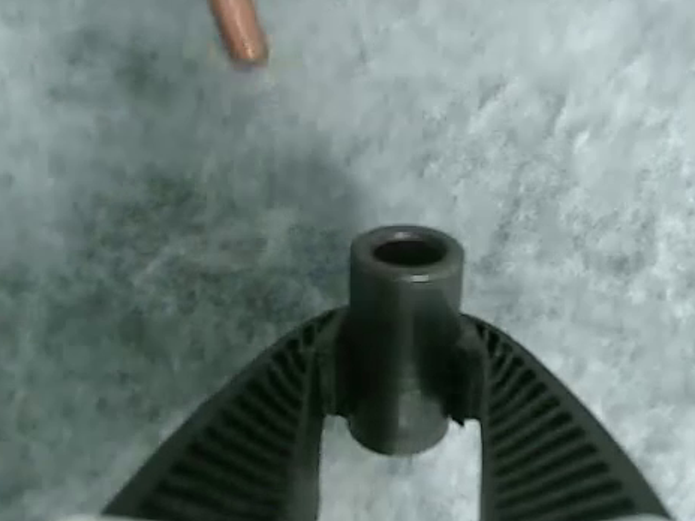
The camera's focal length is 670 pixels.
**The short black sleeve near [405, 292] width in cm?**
It's about 2.3 centimetres across.

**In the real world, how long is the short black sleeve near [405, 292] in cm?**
Probably 3.8 centimetres.

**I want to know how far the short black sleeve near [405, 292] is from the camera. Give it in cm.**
Roughly 10.0 centimetres from the viewpoint.

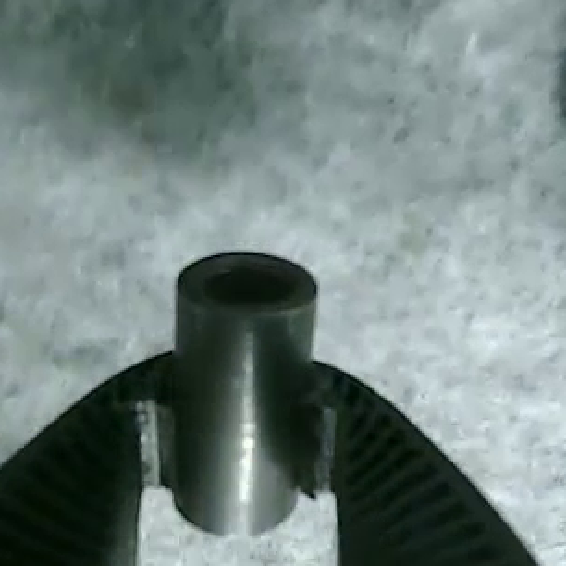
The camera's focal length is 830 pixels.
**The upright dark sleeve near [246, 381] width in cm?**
It's about 2.3 centimetres across.

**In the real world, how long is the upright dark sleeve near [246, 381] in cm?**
Probably 3.7 centimetres.

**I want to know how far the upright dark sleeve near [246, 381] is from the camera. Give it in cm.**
Roughly 10.3 centimetres from the viewpoint.

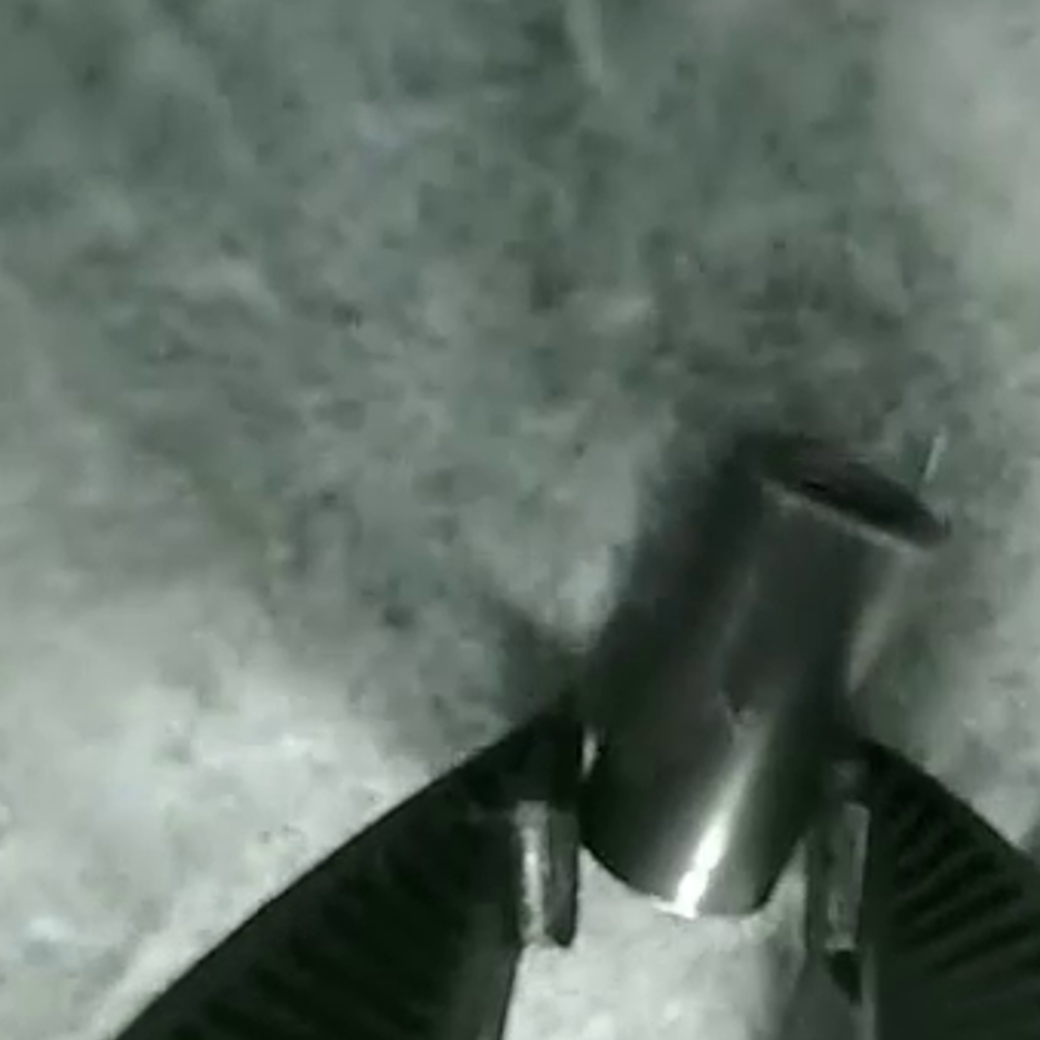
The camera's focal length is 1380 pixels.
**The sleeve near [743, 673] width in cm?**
It's about 2.0 centimetres across.

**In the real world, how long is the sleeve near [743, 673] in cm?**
Probably 3.9 centimetres.

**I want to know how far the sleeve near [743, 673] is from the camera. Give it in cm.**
Roughly 10.7 centimetres from the viewpoint.

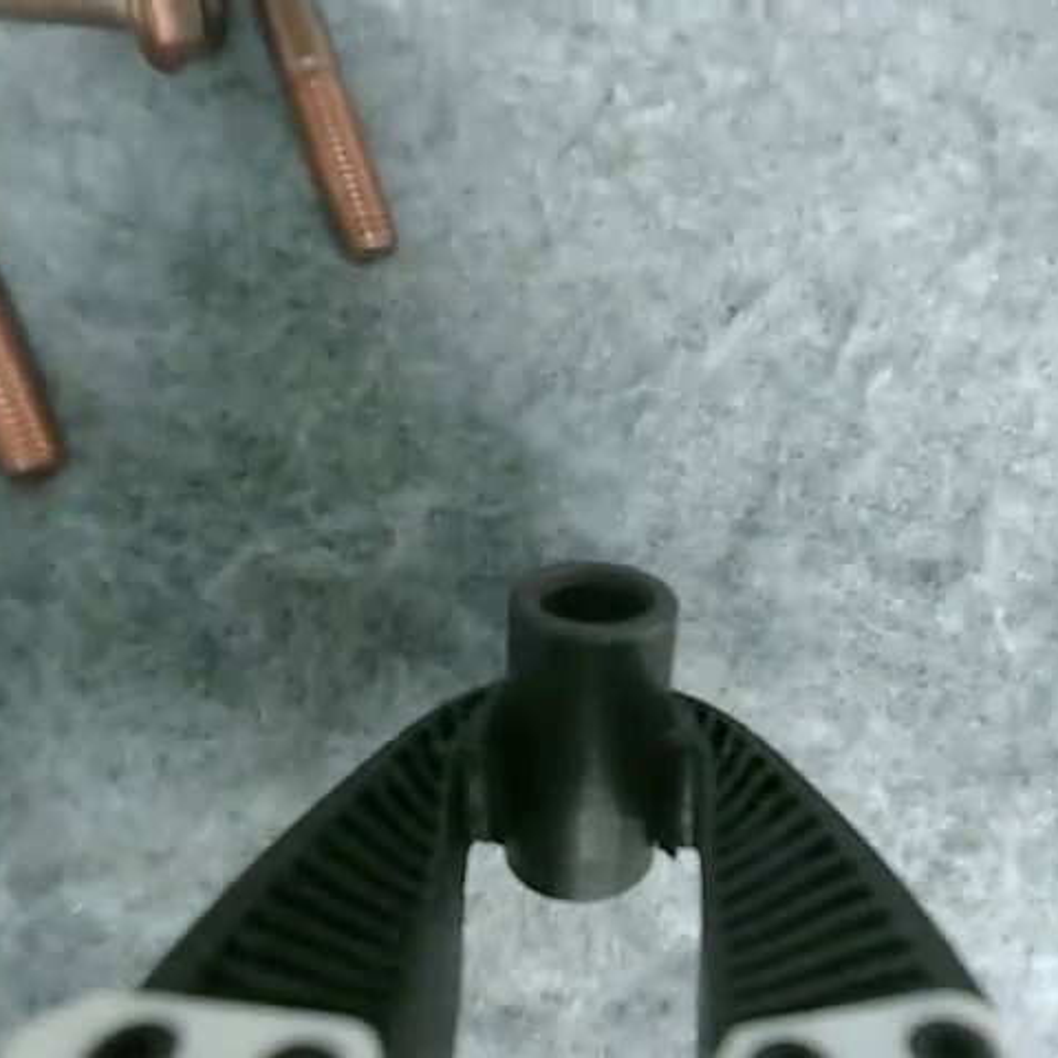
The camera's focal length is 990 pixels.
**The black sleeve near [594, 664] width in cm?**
It's about 2.2 centimetres across.

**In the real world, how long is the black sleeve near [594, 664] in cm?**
Probably 3.8 centimetres.

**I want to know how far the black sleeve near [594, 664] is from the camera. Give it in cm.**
Roughly 10.1 centimetres from the viewpoint.

